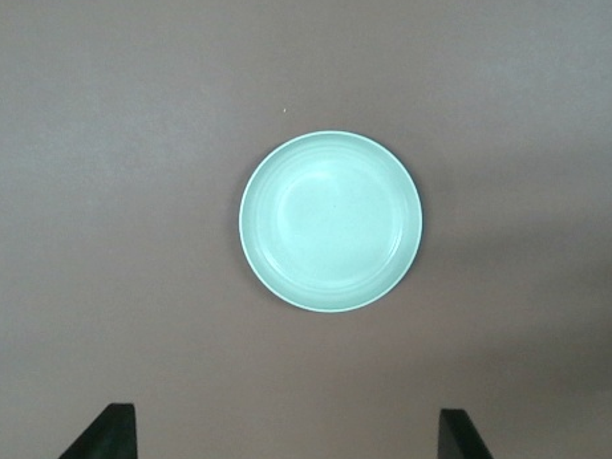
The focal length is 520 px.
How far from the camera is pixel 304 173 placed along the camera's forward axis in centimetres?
53.4

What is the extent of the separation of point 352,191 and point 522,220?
18.0cm

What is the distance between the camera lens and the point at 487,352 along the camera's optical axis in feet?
1.808

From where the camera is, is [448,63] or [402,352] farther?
[402,352]

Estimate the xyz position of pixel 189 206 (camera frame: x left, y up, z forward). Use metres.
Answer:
(0.123, 0.024, 0.548)

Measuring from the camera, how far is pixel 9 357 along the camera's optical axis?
1.895ft

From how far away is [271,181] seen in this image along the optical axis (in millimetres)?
532

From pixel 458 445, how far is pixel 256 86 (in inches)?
18.17

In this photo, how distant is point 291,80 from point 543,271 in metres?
0.330

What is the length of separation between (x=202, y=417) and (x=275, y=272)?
0.189m

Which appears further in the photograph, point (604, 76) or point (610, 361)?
point (610, 361)

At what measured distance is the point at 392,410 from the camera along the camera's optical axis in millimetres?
565

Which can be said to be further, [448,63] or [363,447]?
[363,447]

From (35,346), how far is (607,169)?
64.1 centimetres

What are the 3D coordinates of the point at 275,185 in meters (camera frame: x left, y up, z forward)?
(0.031, 0.046, 0.534)

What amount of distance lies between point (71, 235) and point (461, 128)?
0.425 meters

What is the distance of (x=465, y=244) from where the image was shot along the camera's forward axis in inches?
21.14

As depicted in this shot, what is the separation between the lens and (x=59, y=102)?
1.761 ft

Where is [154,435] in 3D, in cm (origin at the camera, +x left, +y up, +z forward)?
(17.3, -23.6, 58.3)

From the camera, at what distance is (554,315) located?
1.778ft

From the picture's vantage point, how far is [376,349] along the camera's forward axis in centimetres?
55.8
